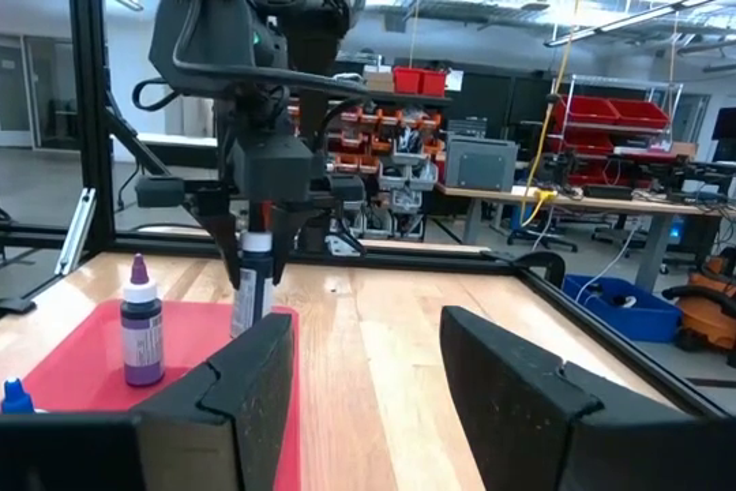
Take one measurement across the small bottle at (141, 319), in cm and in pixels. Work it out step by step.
Actual size ≈ 3.2 cm
Edge pixels: (122, 320), (161, 318)
Size in the image = sqrt((161 - 122)^2 + (320 - 318)^2) = 39 px
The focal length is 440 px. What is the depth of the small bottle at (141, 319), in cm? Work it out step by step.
Depth = focal length * actual size / size in the image = 440 * 3.2 / 39 = 36.1 cm
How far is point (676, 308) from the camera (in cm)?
217.7
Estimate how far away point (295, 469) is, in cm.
32.4
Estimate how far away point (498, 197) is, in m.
2.03
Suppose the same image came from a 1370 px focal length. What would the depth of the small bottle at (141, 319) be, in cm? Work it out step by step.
Depth = focal length * actual size / size in the image = 1370 * 3.2 / 39 = 112.4 cm
